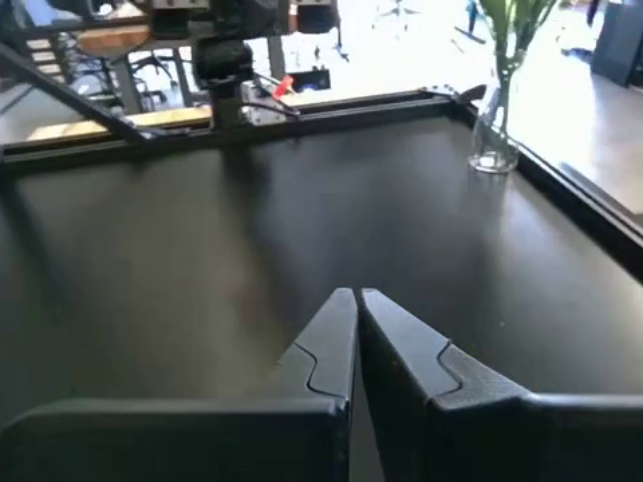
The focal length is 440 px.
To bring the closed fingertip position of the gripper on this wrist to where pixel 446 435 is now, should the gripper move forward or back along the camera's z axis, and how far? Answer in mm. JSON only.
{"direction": "back", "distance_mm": 56}

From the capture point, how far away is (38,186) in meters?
0.607

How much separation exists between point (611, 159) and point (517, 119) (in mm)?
2102

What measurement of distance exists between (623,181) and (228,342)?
2257 millimetres

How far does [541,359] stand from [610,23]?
11.922 ft

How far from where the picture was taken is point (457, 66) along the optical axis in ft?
11.261

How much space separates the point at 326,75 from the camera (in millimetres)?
2159

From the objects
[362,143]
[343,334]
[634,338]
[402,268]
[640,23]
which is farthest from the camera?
[640,23]

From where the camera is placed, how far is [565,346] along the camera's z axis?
0.328m

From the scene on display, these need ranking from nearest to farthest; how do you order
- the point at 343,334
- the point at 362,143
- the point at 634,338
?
the point at 343,334 < the point at 634,338 < the point at 362,143

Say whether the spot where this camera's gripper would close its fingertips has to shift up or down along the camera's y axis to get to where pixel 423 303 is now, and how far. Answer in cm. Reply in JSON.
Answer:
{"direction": "down", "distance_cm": 3.6}

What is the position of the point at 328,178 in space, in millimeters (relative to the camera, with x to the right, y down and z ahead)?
(10, -81, 562)

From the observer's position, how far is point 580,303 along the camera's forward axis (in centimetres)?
36.1

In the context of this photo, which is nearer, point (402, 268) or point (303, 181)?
point (402, 268)

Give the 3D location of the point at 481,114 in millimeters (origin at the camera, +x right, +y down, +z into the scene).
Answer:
(195, -154, 525)

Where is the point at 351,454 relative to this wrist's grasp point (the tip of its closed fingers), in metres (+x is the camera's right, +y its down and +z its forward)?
(0.008, 0.117, 0.165)

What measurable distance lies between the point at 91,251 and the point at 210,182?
0.563 feet

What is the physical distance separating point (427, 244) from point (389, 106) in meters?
0.338

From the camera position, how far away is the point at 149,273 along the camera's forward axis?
1.420ft

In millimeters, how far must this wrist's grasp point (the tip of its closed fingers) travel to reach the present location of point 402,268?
310

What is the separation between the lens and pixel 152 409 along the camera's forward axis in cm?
3.5

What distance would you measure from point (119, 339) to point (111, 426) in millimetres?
372

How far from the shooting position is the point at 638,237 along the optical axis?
39.4 centimetres

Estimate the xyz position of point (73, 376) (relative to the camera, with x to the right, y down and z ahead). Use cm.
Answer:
(-19.4, 10.6, 33.9)

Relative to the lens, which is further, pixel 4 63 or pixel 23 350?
pixel 4 63

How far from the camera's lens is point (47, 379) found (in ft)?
1.110
